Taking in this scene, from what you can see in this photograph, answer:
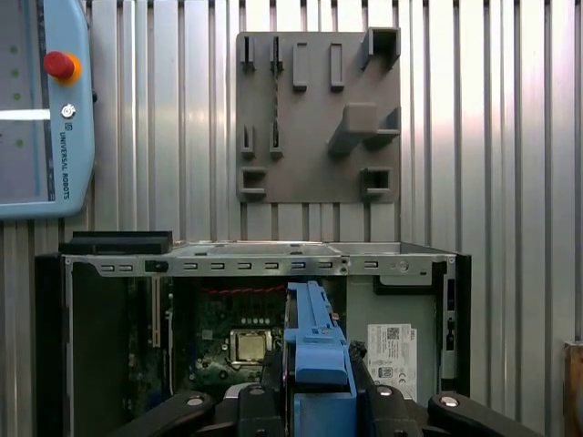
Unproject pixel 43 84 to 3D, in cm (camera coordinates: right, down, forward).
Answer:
(-29.4, -16.6, 42.5)

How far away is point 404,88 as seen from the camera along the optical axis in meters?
0.47

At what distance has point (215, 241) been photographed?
455mm

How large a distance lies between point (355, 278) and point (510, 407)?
13.53 inches

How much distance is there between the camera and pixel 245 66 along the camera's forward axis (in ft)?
1.48

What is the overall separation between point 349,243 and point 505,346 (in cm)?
24.7

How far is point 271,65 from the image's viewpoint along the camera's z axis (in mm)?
444

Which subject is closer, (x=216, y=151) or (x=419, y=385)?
(x=419, y=385)

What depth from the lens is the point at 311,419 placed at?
0.401 ft

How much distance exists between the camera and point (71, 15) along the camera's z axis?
419mm

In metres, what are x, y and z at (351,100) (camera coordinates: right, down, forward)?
(0.077, -0.156, 0.456)

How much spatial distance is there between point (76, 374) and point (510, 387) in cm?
50.8

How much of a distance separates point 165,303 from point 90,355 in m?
0.11

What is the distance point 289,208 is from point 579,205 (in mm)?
379

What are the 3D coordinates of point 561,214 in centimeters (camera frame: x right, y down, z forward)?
(35.3, -1.2, 46.5)

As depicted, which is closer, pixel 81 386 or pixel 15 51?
pixel 81 386

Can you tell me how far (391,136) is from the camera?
43.3cm

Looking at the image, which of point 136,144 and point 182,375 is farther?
point 136,144

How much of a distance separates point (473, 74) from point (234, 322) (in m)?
0.44

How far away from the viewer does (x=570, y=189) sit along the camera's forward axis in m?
0.47

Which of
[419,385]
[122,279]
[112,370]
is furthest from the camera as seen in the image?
[122,279]

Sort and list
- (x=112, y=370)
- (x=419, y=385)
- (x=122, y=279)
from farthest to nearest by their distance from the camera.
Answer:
(x=122, y=279), (x=112, y=370), (x=419, y=385)

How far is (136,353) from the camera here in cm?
44.8
